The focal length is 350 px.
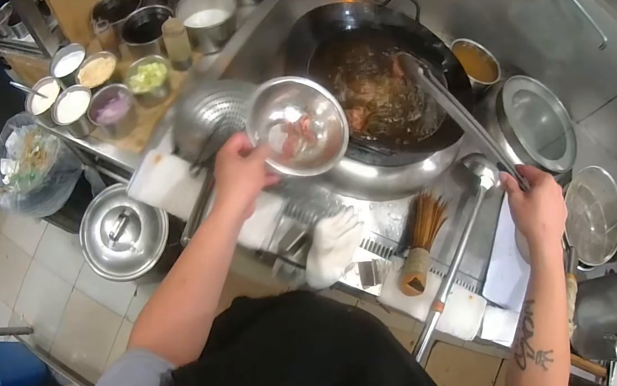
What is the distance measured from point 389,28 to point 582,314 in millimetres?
977

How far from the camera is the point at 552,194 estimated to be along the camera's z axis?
38.1 cm

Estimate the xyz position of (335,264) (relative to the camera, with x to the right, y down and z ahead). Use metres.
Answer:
(0.052, 0.137, 0.661)

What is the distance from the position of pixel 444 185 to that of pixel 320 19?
518 mm

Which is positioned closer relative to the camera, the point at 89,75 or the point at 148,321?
the point at 148,321

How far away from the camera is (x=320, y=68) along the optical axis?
737 millimetres

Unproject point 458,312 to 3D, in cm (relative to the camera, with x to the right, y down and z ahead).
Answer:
(34.8, 26.7, 71.1)

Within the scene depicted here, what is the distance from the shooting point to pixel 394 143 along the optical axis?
0.715 m

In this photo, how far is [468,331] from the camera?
70.1 centimetres

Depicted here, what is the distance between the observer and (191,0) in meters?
0.804

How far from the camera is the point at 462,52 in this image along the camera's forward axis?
2.961 feet

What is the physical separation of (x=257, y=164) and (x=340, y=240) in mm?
256

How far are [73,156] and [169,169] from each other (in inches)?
22.54

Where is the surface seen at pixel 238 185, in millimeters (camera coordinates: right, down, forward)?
(-93, -10, 452)

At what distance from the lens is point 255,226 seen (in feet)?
2.258

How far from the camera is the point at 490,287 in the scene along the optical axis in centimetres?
79.8

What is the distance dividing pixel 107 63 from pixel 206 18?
0.308 meters

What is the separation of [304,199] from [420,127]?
314 millimetres

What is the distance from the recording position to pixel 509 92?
83.5cm

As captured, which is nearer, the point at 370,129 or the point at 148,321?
the point at 148,321
